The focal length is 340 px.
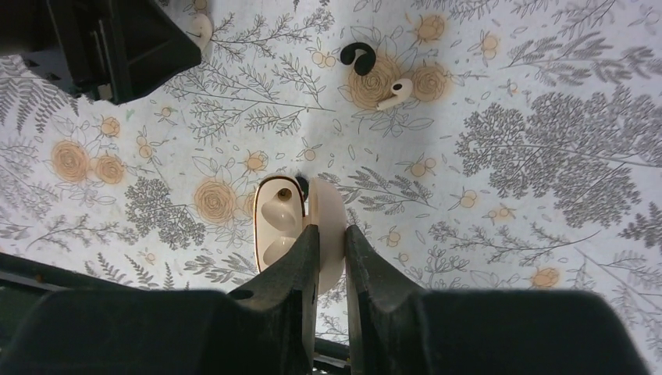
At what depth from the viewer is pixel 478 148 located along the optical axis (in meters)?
0.264

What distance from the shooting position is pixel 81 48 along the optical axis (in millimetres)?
172

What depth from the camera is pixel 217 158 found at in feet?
0.969

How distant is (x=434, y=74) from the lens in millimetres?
257

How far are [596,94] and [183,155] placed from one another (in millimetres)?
334

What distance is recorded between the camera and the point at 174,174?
30.4 cm

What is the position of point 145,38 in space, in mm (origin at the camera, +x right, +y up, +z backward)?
(-118, 95, -208)

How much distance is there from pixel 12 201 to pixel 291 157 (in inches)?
11.49

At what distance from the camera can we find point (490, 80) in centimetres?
25.3

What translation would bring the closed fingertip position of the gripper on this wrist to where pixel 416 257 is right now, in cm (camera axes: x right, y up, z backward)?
(7.1, -3.8, -14.0)

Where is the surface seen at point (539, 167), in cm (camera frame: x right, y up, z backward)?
(15.9, 1.9, -26.1)

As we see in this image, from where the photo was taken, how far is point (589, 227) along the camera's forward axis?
0.868ft

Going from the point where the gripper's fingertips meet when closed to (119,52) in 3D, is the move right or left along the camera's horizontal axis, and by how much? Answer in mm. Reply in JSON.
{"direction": "left", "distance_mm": 117}

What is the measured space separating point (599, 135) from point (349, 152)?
0.189 metres

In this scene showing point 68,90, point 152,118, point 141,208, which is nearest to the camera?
point 68,90

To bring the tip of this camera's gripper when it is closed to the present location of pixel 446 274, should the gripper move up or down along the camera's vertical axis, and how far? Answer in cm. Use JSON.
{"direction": "down", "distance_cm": 5.3}

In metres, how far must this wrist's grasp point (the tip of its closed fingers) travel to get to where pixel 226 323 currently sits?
0.115

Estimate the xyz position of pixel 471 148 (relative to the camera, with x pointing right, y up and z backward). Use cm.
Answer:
(10.8, 3.3, -26.5)

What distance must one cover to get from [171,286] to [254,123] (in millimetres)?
182

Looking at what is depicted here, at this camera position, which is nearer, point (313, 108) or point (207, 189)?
point (313, 108)

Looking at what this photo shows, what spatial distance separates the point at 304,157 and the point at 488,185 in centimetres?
15.1

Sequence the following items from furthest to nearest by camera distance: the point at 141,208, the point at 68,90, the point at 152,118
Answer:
the point at 141,208, the point at 152,118, the point at 68,90

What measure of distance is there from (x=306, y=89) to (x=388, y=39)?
2.91 inches

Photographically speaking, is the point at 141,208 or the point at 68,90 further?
the point at 141,208

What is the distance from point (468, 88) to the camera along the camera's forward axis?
0.256 metres

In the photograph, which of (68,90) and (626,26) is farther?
(626,26)

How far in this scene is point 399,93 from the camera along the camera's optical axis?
0.251 m
